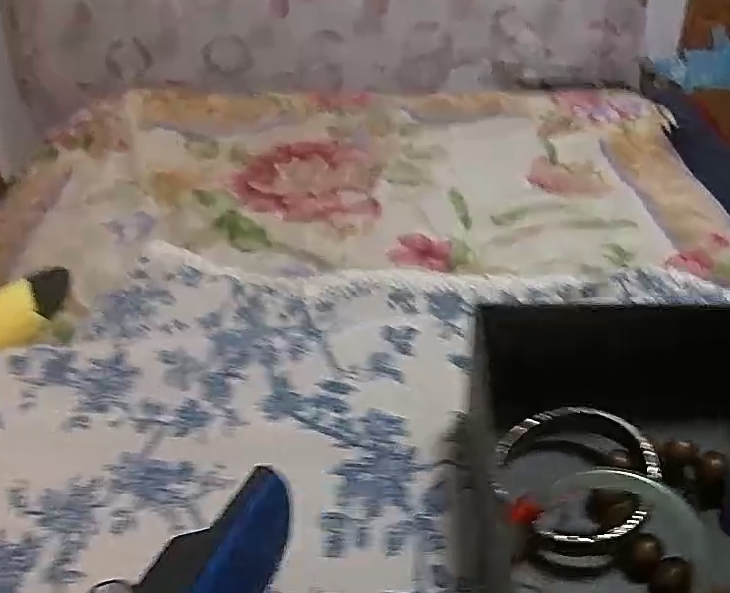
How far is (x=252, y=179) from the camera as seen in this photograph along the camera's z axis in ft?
3.377

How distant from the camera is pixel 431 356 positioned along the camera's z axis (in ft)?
0.907

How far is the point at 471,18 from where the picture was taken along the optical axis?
1.837 metres

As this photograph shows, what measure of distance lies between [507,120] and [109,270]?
0.819 metres

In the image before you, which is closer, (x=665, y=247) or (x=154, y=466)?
(x=154, y=466)

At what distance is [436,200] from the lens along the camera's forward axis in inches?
37.55

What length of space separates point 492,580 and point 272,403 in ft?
0.425

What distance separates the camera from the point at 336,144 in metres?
1.115

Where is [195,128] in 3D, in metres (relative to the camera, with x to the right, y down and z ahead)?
(-0.350, -0.327, 1.163)

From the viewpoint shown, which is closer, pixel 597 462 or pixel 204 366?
pixel 597 462

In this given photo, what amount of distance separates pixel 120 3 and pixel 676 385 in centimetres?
198.3

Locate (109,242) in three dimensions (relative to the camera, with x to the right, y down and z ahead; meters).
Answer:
(-0.373, -0.076, 0.829)

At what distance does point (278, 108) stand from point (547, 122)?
56.0cm

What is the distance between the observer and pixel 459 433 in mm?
240

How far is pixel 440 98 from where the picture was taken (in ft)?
4.193

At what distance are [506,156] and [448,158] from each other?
0.108 metres

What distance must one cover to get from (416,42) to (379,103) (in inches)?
30.12

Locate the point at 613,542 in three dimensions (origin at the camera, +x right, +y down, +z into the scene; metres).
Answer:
(0.078, 0.082, 0.178)

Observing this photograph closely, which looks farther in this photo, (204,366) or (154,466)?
(204,366)

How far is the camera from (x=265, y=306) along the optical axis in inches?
25.31

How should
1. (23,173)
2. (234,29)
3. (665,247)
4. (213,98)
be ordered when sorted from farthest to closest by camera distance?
(234,29) → (213,98) → (23,173) → (665,247)

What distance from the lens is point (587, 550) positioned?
17.9cm

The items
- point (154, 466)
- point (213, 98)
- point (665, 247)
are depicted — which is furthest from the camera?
point (213, 98)
